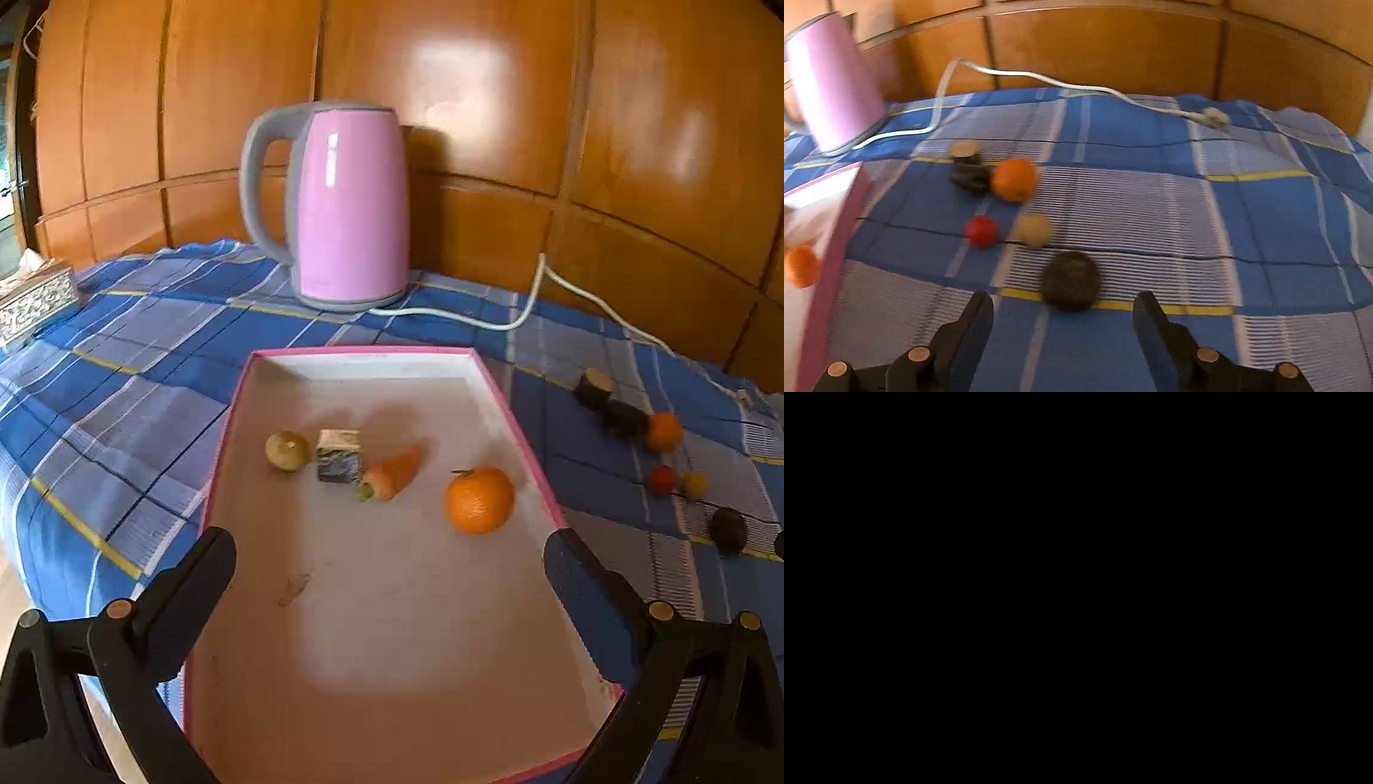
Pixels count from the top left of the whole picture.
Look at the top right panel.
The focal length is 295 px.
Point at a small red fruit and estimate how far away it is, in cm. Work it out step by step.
Pixel: (982, 231)
Edges: (971, 218), (992, 246)
Span in the image = √((992 - 971)² + (246 - 218)²) = 35 px
Physical span ≈ 2.7 cm
Depth = focal length × physical span / span in the image = 295 × 2.7 / 35 = 22.8 cm
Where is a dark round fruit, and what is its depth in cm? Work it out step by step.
Pixel: (1071, 281)
Edges: (1039, 277), (1101, 284)
Span in the image = √((1101 - 1039)² + (284 - 277)²) = 62 px
Physical span ≈ 3.9 cm
Depth = focal length × physical span / span in the image = 295 × 3.9 / 62 = 18.6 cm
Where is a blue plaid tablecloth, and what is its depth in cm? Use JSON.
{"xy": [1261, 219], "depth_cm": 23.3}
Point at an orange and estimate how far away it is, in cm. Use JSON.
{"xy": [1014, 179], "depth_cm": 24.8}
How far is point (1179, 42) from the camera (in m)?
0.381
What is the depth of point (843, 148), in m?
0.378
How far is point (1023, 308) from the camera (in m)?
0.189
